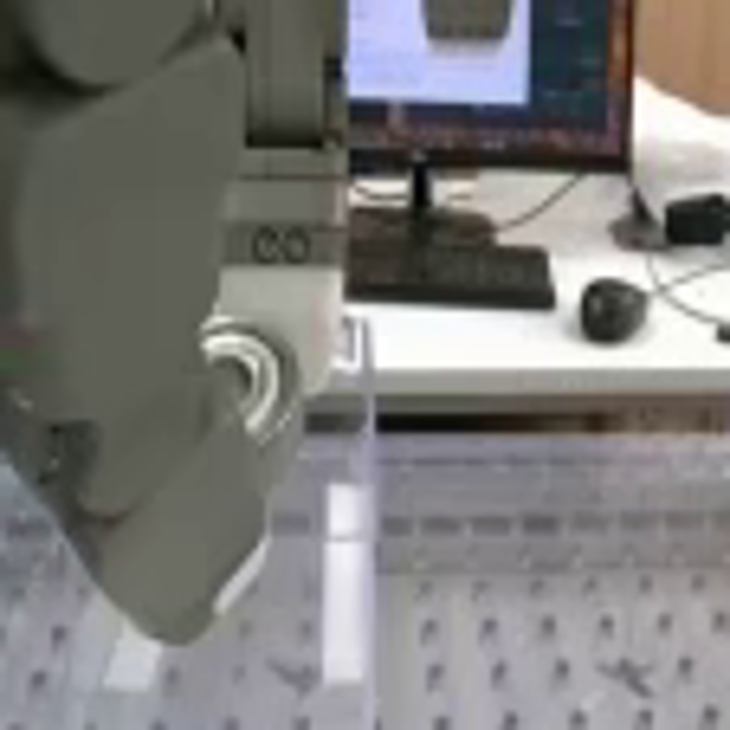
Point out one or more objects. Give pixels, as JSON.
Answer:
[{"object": "bearing", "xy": [261, 371]}]

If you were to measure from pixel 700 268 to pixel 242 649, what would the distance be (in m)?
0.882

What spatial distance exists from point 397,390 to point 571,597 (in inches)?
16.39

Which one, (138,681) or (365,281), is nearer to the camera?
(138,681)

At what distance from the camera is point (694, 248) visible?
1.137 meters

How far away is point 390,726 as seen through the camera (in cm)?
31.5

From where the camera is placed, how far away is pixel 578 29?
1.071m

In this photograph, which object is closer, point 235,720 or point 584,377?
point 235,720

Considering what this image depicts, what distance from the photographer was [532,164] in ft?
3.598

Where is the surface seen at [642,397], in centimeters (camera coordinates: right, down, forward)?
(25.5, 2.2, 79.9)

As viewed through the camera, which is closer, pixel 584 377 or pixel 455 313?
pixel 584 377

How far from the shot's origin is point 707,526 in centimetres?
42.9

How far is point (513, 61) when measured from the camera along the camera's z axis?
1.084 meters

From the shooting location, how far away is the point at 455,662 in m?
0.344

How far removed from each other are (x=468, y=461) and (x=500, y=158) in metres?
0.667

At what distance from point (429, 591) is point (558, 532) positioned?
76mm

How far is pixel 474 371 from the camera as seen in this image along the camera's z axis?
0.790 metres

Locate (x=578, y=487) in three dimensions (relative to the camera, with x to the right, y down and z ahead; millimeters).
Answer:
(112, 48, 460)
